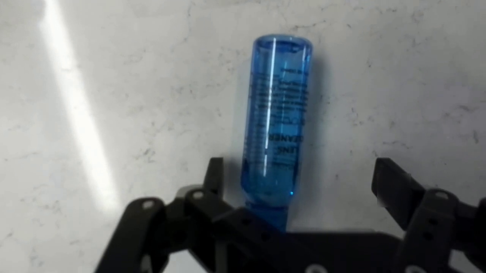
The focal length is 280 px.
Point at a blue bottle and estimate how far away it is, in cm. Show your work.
Position in the image: (276, 121)
Edges: (245, 129), (302, 134)
Size in the image = sqrt((302 - 245)^2 + (134 - 129)^2) = 57 px
Actual size ≈ 3.0 cm
Distance = focal length * actual size / size in the image = 280 * 3.0 / 57 = 14.7 cm
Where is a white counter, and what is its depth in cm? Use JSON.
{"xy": [398, 76], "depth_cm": 17.0}
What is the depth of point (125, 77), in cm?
15.5
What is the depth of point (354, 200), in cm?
17.3
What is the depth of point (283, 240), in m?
0.082
